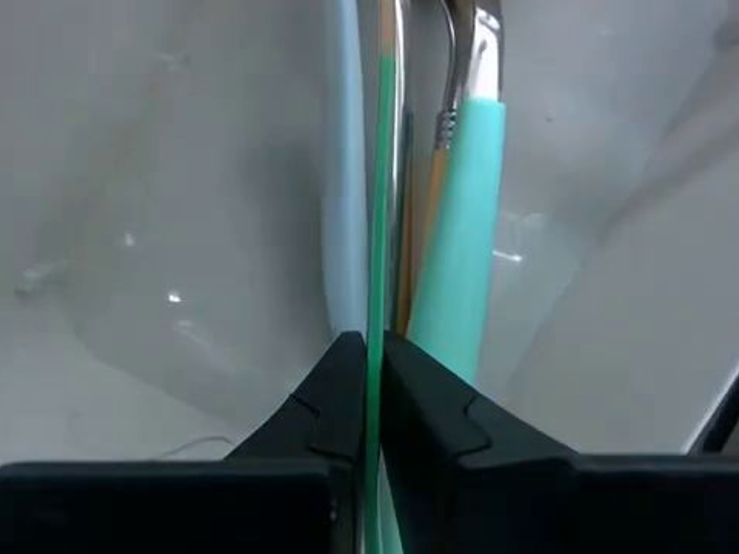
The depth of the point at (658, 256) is 13.0 centimetres.
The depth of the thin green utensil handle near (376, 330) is 10.2 centimetres.
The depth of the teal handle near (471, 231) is 11.2 centimetres.
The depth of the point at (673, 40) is 14.2 centimetres.
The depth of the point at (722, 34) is 14.3 centimetres.
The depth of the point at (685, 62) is 14.4 centimetres.
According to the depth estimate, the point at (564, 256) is 14.6 centimetres from the camera.
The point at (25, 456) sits 13.0 centimetres from the camera.
